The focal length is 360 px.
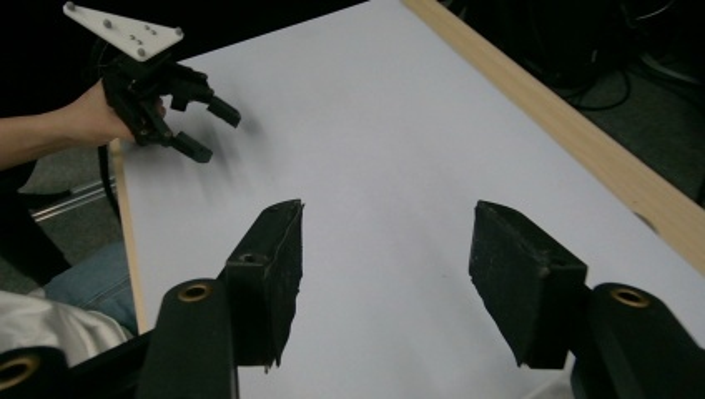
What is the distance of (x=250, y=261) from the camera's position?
70 mm

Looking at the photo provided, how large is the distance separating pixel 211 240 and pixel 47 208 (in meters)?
1.162

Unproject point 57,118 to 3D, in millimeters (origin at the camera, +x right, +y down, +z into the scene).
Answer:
(-331, -90, 402)

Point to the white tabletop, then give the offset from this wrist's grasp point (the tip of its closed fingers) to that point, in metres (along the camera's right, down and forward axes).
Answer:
[374,150], offset (0.019, -0.068, 0.342)

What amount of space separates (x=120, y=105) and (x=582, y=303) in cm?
43.4

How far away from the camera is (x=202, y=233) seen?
410mm

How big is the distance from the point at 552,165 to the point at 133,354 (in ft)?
1.502

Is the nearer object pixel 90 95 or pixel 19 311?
pixel 90 95

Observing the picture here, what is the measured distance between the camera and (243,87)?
0.545m

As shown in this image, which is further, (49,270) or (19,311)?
(49,270)

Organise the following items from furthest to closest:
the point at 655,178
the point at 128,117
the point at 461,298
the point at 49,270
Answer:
the point at 49,270 > the point at 655,178 > the point at 128,117 > the point at 461,298

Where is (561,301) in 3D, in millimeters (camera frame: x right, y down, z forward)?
(40, 20, 69)

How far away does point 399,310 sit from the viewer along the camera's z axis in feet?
1.128

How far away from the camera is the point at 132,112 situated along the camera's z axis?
374 mm

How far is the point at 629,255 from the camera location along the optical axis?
0.358 m

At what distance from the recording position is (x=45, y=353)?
0.186ft

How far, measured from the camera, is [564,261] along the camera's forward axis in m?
0.069

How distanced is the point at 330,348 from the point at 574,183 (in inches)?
12.69
